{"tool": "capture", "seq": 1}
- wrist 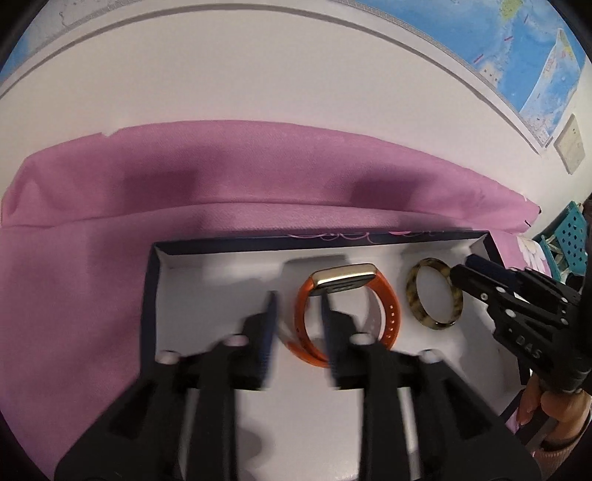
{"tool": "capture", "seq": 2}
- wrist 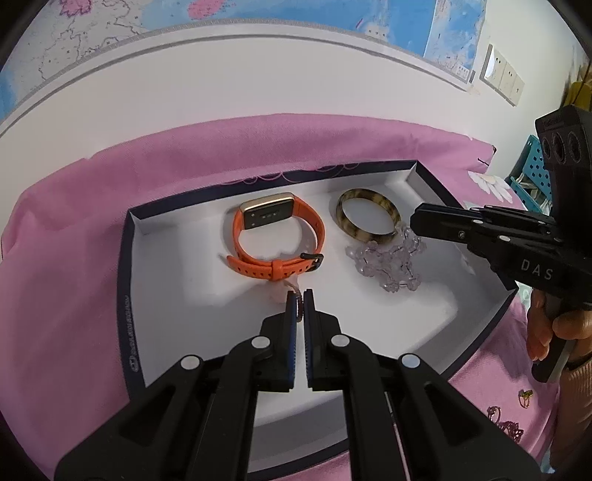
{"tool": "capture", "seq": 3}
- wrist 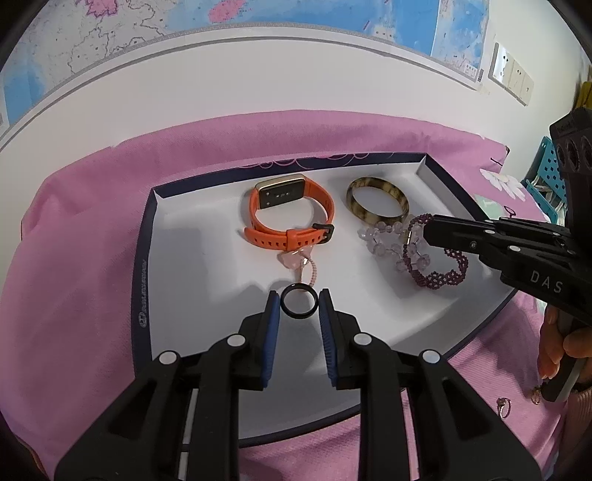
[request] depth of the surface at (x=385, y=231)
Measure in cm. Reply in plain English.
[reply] The depth is 17.7 cm.
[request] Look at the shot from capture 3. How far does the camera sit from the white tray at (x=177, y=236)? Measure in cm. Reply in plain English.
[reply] Looks like 16.6 cm.
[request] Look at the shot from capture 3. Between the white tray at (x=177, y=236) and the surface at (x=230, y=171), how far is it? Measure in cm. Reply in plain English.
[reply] Somewhere around 7.0 cm.
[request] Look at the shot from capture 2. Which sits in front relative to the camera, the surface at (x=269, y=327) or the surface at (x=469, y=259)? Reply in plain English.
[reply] The surface at (x=269, y=327) is closest.
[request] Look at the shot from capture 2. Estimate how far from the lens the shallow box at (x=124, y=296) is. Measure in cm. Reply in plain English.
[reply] About 10.5 cm.
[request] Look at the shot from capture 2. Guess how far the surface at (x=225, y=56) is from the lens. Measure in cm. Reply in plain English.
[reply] Roughly 16.2 cm from the viewpoint.
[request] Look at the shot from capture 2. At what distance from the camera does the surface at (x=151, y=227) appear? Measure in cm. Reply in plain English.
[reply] 15.7 cm from the camera.
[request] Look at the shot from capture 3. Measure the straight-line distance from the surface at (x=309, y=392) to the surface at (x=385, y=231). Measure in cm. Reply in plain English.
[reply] Close to 13.3 cm.
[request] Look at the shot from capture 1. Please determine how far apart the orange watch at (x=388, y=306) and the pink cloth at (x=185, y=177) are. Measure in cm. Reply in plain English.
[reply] About 18.3 cm.
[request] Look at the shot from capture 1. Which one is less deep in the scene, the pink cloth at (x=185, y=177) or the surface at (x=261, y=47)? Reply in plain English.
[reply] That's the surface at (x=261, y=47).
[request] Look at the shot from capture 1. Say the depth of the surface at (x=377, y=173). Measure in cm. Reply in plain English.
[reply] 19.8 cm from the camera.
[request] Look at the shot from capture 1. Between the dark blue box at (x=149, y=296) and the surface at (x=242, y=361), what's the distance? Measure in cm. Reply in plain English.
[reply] roughly 6.6 cm
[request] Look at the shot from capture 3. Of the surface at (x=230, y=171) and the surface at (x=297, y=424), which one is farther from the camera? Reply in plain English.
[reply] The surface at (x=230, y=171), by depth.
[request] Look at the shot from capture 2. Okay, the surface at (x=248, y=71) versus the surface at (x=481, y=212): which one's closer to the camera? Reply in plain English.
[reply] Going with the surface at (x=481, y=212).
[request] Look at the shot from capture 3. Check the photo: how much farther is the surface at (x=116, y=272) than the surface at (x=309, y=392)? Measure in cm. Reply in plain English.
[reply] The surface at (x=116, y=272) is farther by 3.4 cm.
